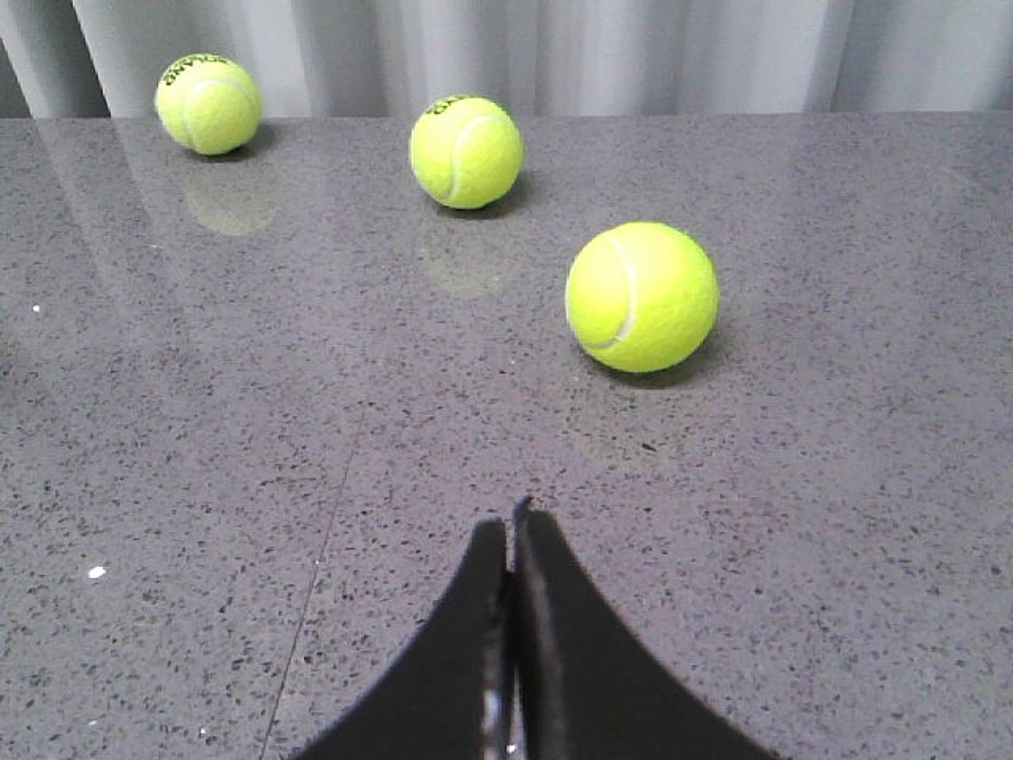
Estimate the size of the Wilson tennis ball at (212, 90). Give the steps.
True span ~ 6.5 cm
Edge pixels: (193, 149), (223, 57)
Span in the image = sqrt((223 - 193)**2 + (149 - 57)**2) = 97 px
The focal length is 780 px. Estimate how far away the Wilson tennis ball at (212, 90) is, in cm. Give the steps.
Distance from the camera = focal length * true span / span in the image = 780 * 6.5 / 97 = 52.3 cm
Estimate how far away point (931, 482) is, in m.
0.305
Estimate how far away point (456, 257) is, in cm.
44.5
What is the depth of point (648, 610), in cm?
26.3
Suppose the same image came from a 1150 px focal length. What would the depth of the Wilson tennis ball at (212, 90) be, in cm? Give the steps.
Distance from the camera = focal length * true span / span in the image = 1150 * 6.5 / 97 = 77.1 cm
